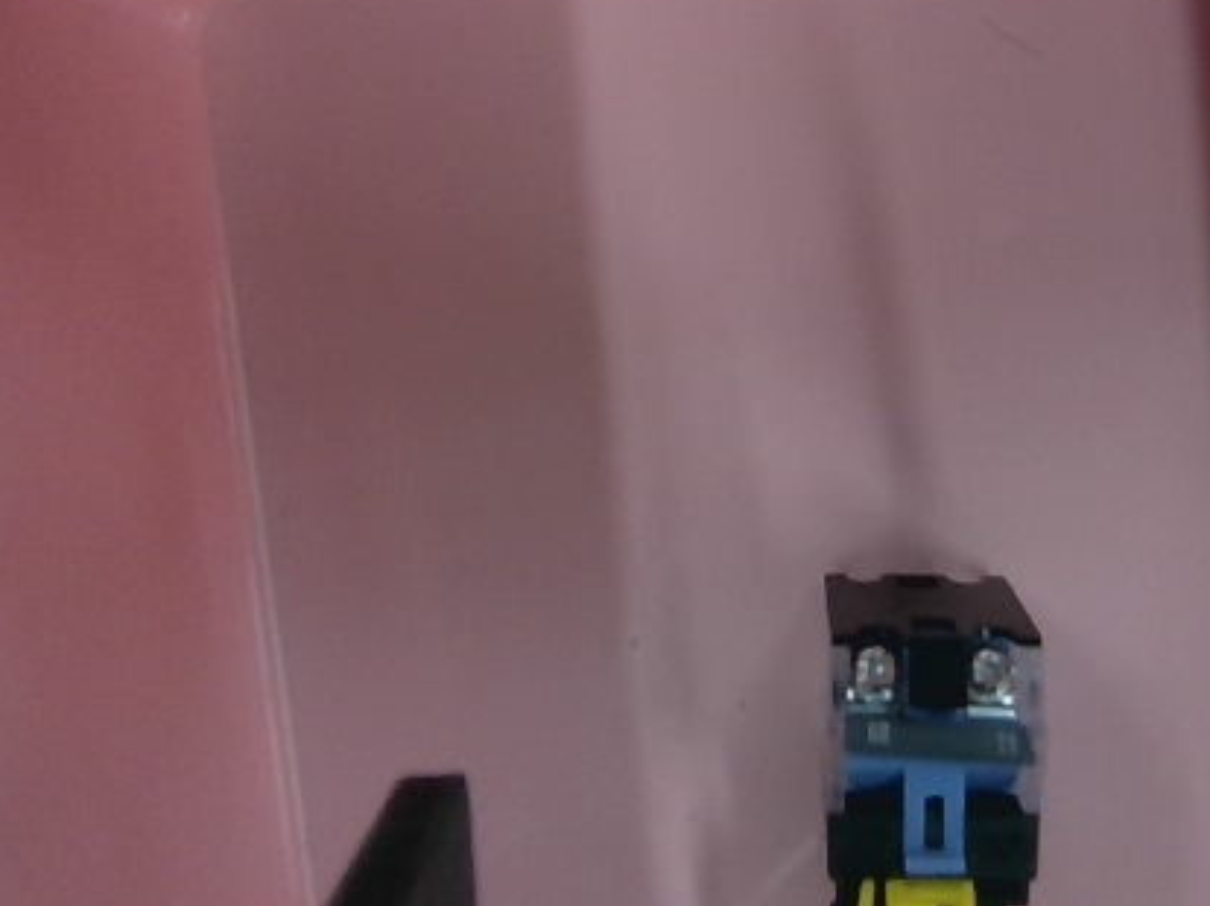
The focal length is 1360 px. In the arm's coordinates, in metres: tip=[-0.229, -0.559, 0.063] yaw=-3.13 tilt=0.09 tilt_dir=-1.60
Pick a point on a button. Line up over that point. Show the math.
Button: at (930, 775)
Going straight down, the gripper lands at: (864, 732)
Error right in the image ≈ 0.009 m
Error up in the image ≈ -0.006 m
Image right, in the arm's axes = (cos(yaw), sin(yaw)) = (cos(-3.13), sin(-3.13)) = (-1.000, -0.012)
Image up, in the arm's axes = (-sin(yaw), cos(yaw)) = (0.012, -1.000)
Move = error right × image right + error up × image up = 0.009 × (-1.000, -0.012) + (-0.006) × (0.012, -1.000) = (-0.009, 0.006) m
Target = tip + move = (-0.229, -0.559) + (-0.009, 0.006) = (-0.238, -0.553) m
Distance to move = √((-0.009)² + 0.006²) = 0.011 m
Lined up before the move (within 0.02 m)? 0.011 < 0.02, so yes
